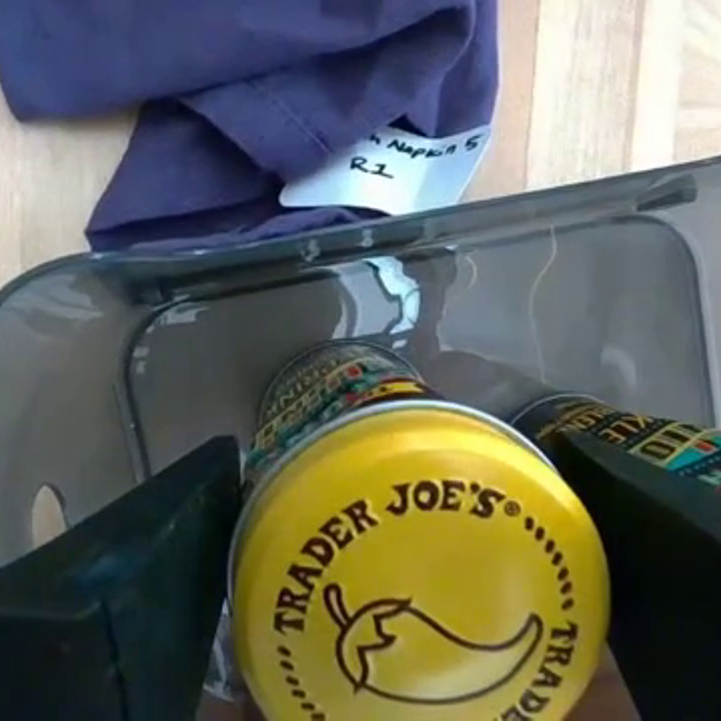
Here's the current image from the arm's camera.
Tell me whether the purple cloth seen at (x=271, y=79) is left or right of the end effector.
left
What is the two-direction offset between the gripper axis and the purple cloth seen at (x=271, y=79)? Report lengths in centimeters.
2.3 cm to the left; 6.4 cm up
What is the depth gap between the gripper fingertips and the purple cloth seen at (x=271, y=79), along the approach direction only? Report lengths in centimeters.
approximately 7.0 cm
